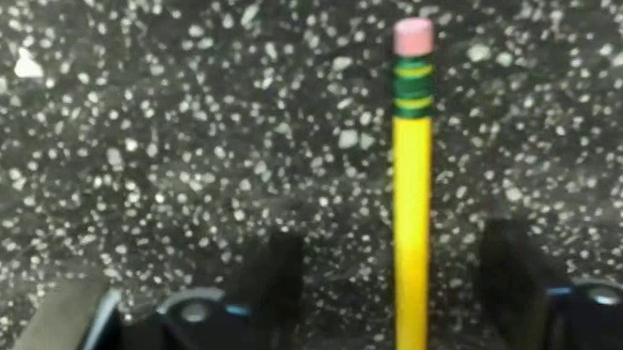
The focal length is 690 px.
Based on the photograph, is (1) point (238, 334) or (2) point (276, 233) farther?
(2) point (276, 233)

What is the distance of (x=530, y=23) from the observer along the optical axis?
0.147 meters

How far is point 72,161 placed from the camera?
0.142 m

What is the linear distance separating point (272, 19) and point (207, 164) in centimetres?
3.4

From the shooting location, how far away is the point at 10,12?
0.413ft

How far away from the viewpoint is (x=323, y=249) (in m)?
0.164

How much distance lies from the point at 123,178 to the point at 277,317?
0.049 m

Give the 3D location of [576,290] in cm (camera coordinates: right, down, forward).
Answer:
(5.0, 2.2, 13.2)

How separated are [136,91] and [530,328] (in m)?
0.092

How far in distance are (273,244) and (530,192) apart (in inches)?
2.51

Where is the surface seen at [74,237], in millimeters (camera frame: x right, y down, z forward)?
(-53, 14, 150)

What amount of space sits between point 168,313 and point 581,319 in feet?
0.231

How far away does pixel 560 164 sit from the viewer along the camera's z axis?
0.166m

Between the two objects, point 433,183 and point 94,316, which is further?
point 433,183

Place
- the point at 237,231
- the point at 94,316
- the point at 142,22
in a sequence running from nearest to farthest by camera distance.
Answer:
the point at 94,316 → the point at 142,22 → the point at 237,231

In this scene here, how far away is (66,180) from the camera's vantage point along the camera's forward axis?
0.470 ft

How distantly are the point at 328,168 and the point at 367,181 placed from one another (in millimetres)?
10

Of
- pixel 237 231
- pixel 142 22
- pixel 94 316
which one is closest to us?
pixel 94 316

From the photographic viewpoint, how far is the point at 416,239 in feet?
0.538

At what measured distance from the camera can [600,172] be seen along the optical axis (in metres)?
0.169

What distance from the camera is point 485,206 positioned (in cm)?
16.7

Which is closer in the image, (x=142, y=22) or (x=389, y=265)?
(x=142, y=22)

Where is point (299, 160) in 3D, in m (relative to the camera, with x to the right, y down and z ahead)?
(-0.003, -0.003, 0.152)
